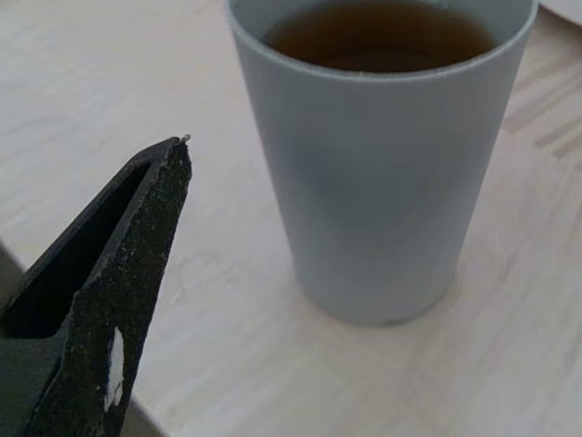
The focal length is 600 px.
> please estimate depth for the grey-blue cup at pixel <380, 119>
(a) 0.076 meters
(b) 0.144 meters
b
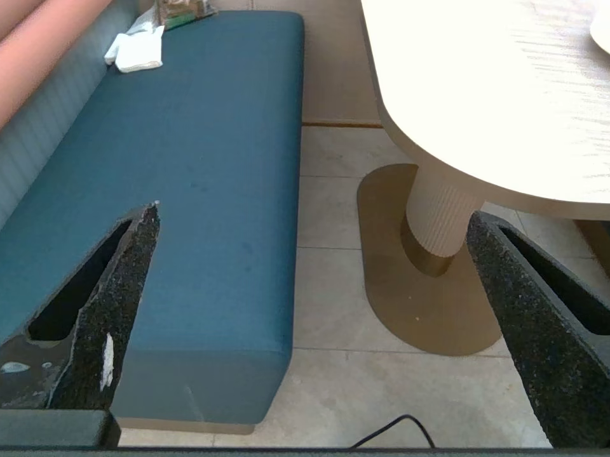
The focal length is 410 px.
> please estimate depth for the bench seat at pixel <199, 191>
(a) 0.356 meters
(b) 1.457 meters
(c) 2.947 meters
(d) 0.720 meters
d
